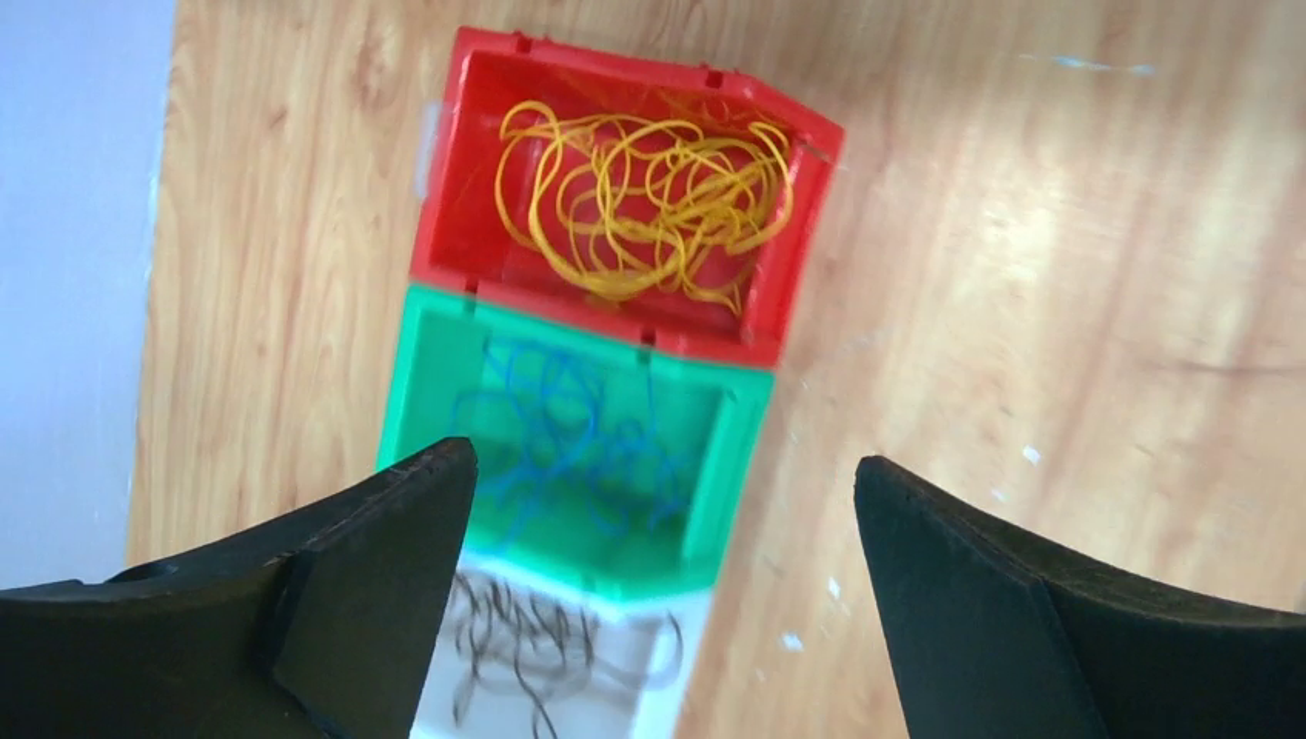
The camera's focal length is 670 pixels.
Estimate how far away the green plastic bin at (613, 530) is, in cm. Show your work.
Physical size: about 18.2 cm
Edges: (387, 410), (738, 499)
Size in the image = sqrt((738 - 387)^2 + (499 - 410)^2) = 362 px
Depth = focal length * physical size / size in the image = 670 * 18.2 / 362 = 33.7 cm
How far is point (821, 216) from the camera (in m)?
0.348
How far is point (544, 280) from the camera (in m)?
0.378
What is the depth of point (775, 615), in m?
0.381
